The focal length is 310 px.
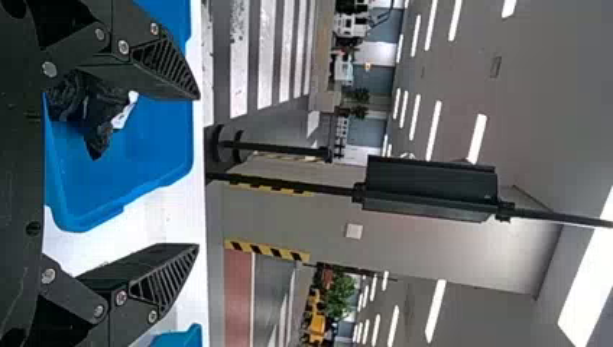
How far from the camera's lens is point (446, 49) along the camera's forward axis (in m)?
6.481

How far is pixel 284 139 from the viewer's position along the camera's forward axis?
490.7 centimetres

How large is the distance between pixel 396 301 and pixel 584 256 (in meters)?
6.111

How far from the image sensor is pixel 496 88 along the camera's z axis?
151.32 inches

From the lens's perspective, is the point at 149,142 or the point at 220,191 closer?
the point at 149,142

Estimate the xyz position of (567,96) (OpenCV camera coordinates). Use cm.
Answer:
(212.6, -62.3, 252.9)

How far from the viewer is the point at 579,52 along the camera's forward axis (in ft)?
8.116

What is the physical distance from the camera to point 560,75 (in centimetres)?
265.0

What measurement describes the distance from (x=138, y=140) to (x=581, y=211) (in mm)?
2819

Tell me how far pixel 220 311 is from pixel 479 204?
2555mm

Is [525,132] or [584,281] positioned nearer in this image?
[584,281]

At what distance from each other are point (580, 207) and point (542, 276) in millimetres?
657

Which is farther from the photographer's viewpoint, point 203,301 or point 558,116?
point 558,116

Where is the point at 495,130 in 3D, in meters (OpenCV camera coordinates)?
(2.262, -0.499, 3.736)

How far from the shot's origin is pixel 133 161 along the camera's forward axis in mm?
449

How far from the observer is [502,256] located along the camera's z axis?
8.224 ft

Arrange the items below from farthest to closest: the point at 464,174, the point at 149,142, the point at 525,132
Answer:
the point at 525,132 → the point at 464,174 → the point at 149,142

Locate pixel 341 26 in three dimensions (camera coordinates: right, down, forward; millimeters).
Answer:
(998, -4162, 8899)

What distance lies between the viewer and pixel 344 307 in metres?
10.632

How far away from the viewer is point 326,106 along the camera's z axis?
24.944 feet

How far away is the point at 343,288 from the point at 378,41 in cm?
920.6

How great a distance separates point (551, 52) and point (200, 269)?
3.496 m

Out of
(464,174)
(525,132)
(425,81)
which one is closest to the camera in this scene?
(464,174)
